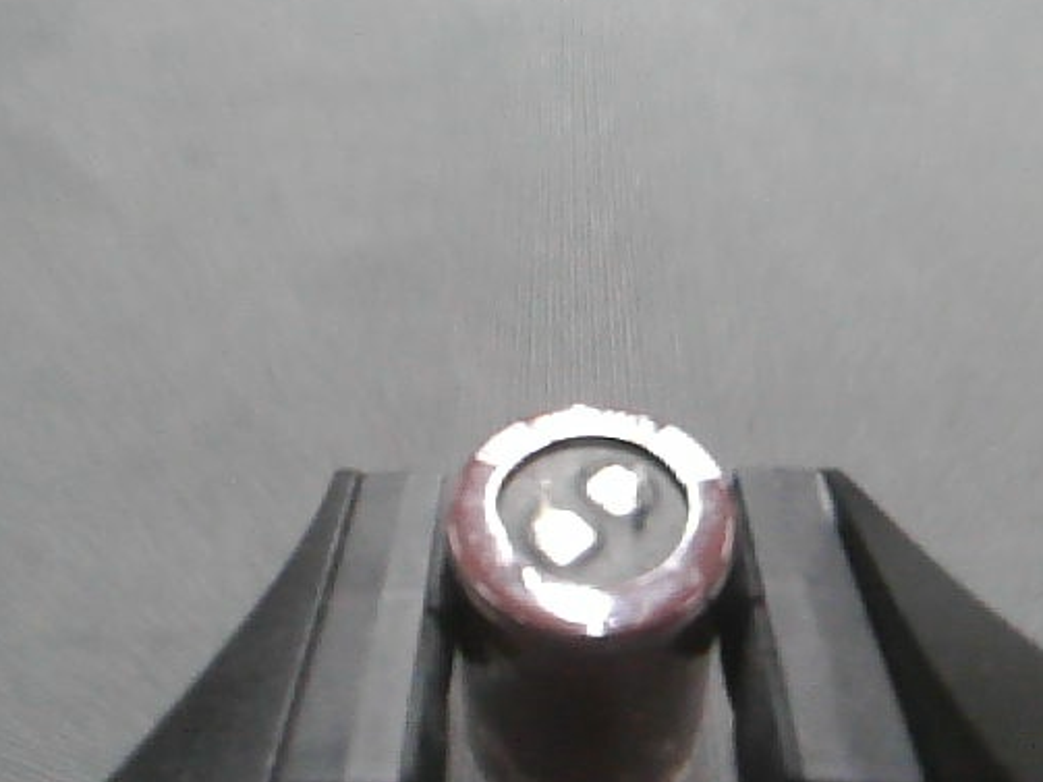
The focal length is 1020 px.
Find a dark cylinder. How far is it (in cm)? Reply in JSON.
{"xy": [589, 517], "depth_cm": 10.1}
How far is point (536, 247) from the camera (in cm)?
37.4
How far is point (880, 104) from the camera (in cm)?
50.2
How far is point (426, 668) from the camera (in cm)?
8.5
